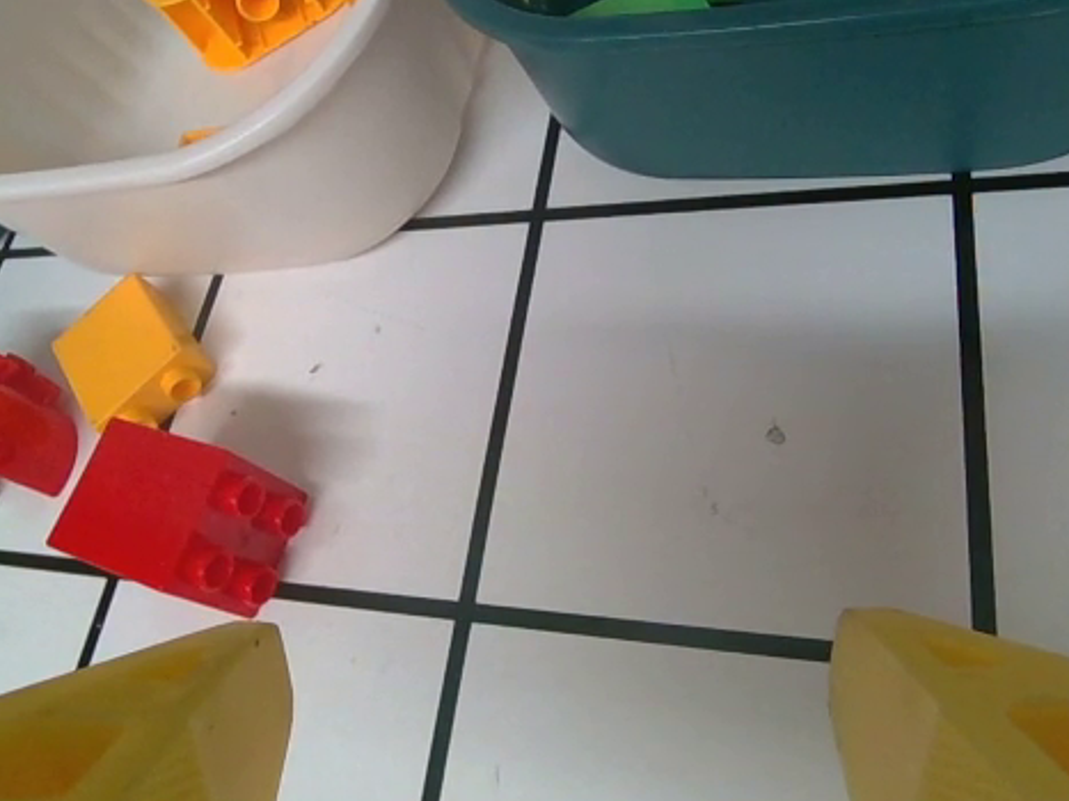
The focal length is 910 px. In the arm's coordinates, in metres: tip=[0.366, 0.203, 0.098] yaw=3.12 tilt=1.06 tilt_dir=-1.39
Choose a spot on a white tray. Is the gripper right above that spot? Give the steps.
White tray: at (330, 165)
Where the gripper would land: (719, 763)
Gap right in the picture ≈ -0.066 m
Gap up in the picture ≈ 0.124 m
Picture right, in the arm's axes = (cos(yaw), sin(yaw)) = (cos(3.12), sin(3.12)) = (-1.000, 0.022)
Picture up, in the arm's axes = (-sin(yaw), cos(yaw)) = (-0.022, -1.000)
Move = gap right × picture right + gap up × picture up = -0.066 × (-1.000, 0.022) + 0.124 × (-0.022, -1.000) = (0.063, -0.125) m
Goal = tip + move = (0.366, 0.203) + (0.063, -0.125) = (0.429, 0.078) m
Distance to move = √(0.063² + (-0.125)²) = 0.140 m
Lined up (within 0.02 m)? 0.140 ≥ 0.02, so no
